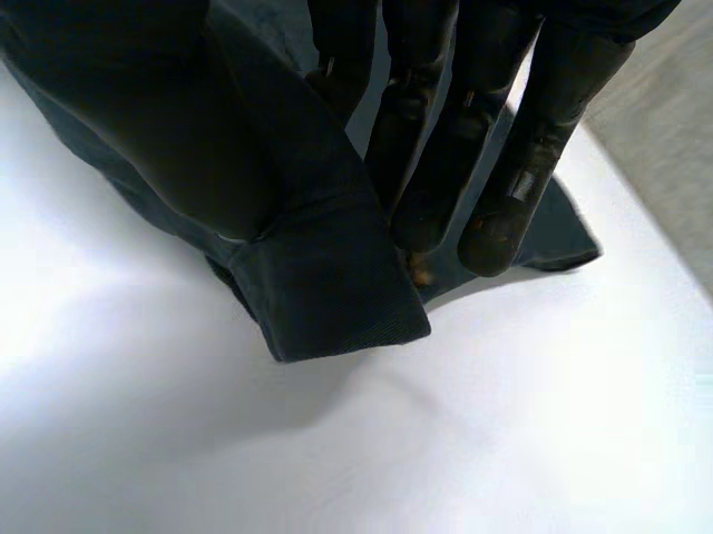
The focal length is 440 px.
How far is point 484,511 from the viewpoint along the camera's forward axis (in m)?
0.222

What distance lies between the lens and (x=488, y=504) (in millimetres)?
225

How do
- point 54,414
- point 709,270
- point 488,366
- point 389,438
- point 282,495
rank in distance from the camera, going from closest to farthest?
1. point 54,414
2. point 282,495
3. point 389,438
4. point 488,366
5. point 709,270

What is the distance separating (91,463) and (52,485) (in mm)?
12

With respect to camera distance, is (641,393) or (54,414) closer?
(54,414)

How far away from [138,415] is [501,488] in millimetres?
187

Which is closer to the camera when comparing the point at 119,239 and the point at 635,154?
the point at 119,239

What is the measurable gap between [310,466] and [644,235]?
0.521 m

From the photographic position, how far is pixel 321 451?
19.5 centimetres

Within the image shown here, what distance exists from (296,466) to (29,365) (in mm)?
109

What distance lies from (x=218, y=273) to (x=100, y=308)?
0.172 ft

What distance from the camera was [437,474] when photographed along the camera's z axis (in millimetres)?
219

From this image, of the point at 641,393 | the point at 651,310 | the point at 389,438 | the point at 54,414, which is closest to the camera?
the point at 54,414

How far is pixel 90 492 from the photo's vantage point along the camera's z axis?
0.147m

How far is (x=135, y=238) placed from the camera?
0.198 metres

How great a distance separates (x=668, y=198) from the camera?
1.826 feet

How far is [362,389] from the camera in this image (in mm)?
221

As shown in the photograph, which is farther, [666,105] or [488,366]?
[666,105]

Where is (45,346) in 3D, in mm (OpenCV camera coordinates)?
(-113, 31, 160)

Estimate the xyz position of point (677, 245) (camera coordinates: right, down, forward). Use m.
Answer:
(0.417, -0.023, 0.557)

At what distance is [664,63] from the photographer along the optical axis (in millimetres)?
540

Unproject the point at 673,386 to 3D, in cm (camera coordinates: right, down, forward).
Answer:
(28.4, 10.9, 38.4)

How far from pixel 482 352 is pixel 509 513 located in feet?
0.298
